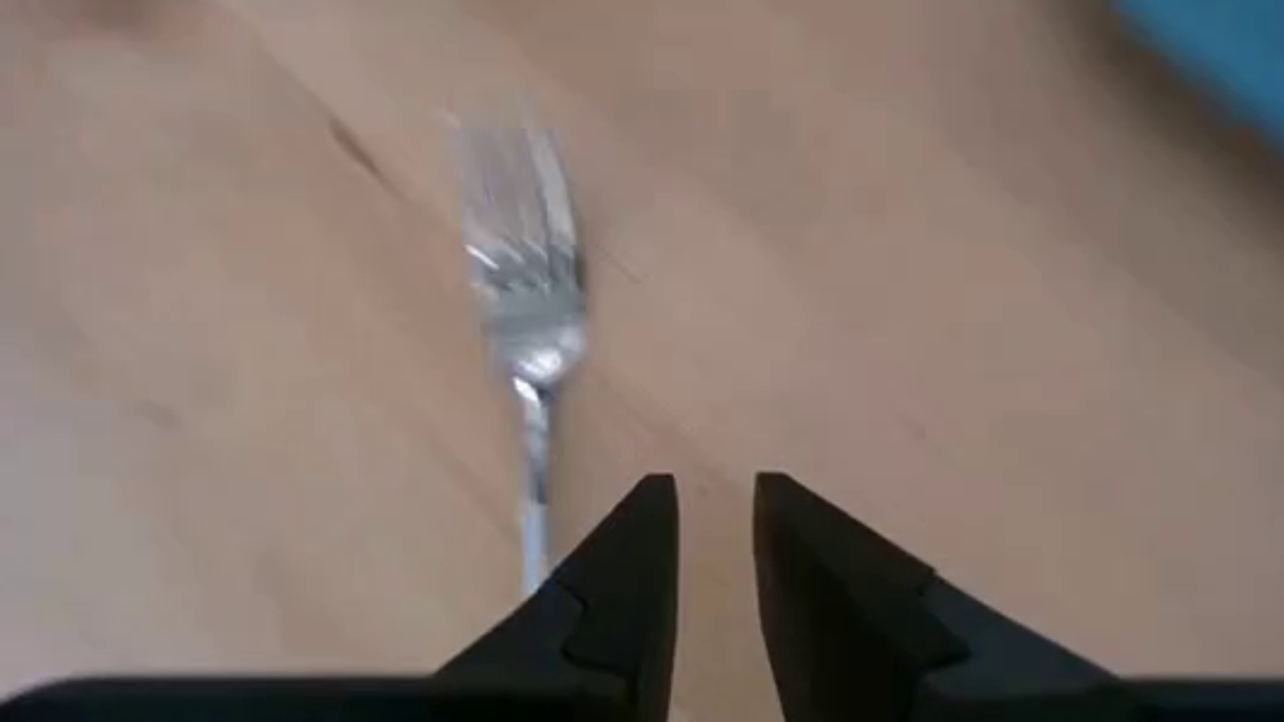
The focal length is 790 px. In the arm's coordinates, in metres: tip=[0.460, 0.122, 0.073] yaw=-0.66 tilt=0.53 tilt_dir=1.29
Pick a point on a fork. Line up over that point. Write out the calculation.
Fork: at (517, 209)
Where the gripper would land: (766, 489)
Offset right in the image ≈ -0.064 m
Offset up in the image ≈ 0.072 m
Image right, in the arm's axes = (cos(yaw), sin(yaw)) = (cos(-0.66), sin(-0.66)) = (0.790, -0.613)
Image up, in the arm's axes = (-sin(yaw), cos(yaw)) = (0.613, 0.790)
Move = offset right * image right + offset up * image up = -0.064 * (0.790, -0.613) + 0.072 * (0.613, 0.790) = (-0.006, 0.096) m
New position = tip + move = (0.460, 0.122) + (-0.006, 0.096) = (0.454, 0.218) m
Distance to move = sqrt((-0.006)^2 + 0.096^2) = 0.096 m
Lined up to begin with (within 0.02 m)? 0.096 >= 0.02, so no
